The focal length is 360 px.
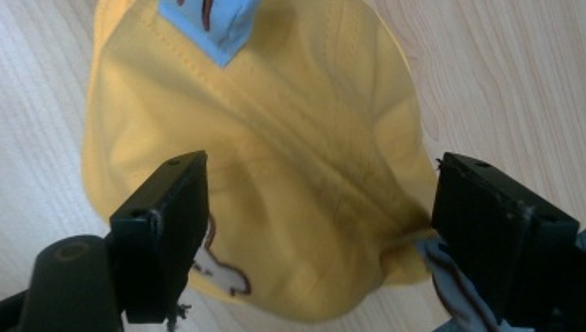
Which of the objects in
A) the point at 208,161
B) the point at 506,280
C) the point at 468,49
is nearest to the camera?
the point at 506,280

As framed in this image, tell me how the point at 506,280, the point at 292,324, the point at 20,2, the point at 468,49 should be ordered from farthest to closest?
the point at 468,49 → the point at 292,324 → the point at 20,2 → the point at 506,280

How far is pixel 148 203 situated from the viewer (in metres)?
0.070

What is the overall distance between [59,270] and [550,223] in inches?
3.49

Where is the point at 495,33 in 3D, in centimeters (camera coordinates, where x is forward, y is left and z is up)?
(26.3, -15.0, 9.8)

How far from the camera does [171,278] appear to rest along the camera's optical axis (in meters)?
0.076

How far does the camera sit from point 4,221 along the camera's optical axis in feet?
0.612

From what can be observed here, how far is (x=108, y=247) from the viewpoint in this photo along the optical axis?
68 mm

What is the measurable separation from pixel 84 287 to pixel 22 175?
17.2 centimetres

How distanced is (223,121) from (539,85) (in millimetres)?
274

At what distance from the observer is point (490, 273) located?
0.259ft

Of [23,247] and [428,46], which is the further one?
[428,46]

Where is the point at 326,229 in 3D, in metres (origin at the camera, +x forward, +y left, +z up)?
(0.122, -0.011, -0.022)

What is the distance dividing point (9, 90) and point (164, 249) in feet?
0.573

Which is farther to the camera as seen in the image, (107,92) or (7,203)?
(7,203)

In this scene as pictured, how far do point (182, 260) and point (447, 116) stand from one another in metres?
0.230

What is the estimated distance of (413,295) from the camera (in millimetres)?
262

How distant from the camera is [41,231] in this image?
0.192 metres

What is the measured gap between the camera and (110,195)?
0.184 m

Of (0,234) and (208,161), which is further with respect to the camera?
(0,234)

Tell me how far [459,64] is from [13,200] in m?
0.293

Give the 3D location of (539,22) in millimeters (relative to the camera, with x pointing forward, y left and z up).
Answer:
(273, -189, 111)

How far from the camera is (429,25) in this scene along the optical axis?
248 millimetres
